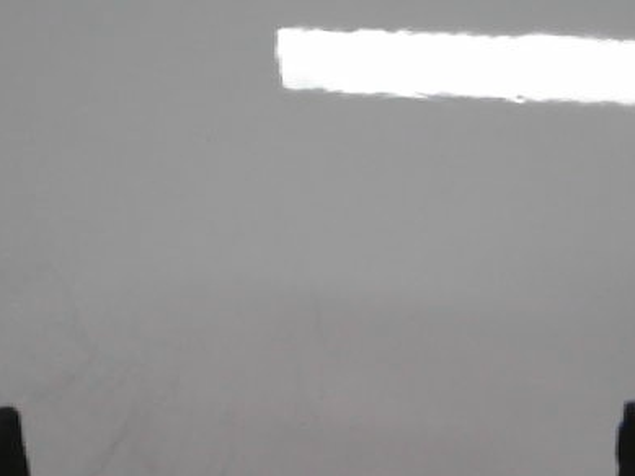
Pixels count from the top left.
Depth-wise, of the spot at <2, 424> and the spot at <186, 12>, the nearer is the spot at <2, 424>.
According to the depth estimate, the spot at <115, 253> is 13 in from the camera.
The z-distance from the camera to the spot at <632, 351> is 12 in.
